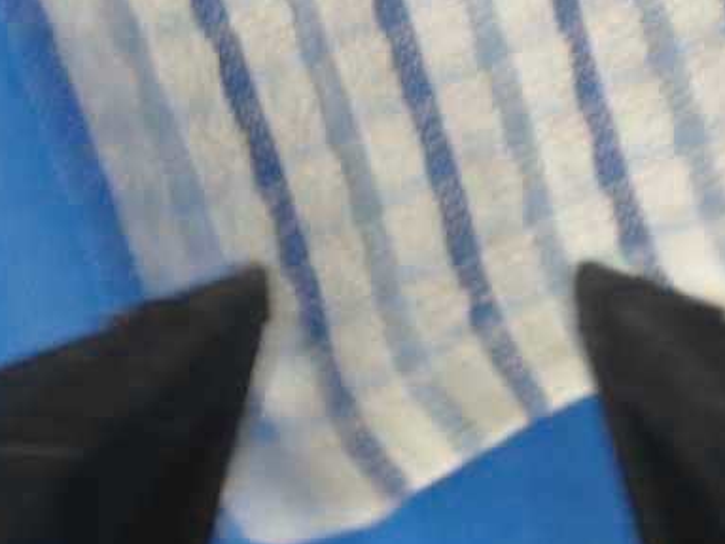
From where the picture was taken, the point at column 470, row 429 is about 20.7 cm away.
The vector from the point at column 470, row 429 to the point at column 432, row 201 has a length of 3.9 cm.
From the viewpoint of this photo, the point at column 419, row 328 is 20.5 cm away.
The distance from the camera to the point at column 29, row 235 is 20.5 cm.
In the real scene, the point at column 455, row 361 and the point at column 29, row 235 are separated by 7.3 cm, point to point.
The range from the camera to the point at column 341, row 139 is 20.2 cm.
The distance from the camera to the point at column 432, row 201 is 20.3 cm.
Judging by eye, the point at column 178, row 173 is 20.4 cm from the camera.
